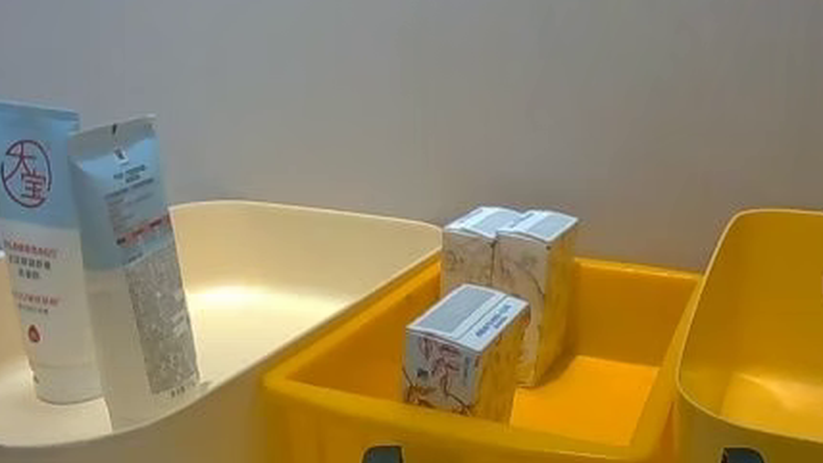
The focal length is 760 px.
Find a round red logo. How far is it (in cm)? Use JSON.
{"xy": [24, 166], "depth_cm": 42.1}
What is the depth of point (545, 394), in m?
0.481
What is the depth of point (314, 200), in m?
0.601
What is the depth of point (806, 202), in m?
0.470
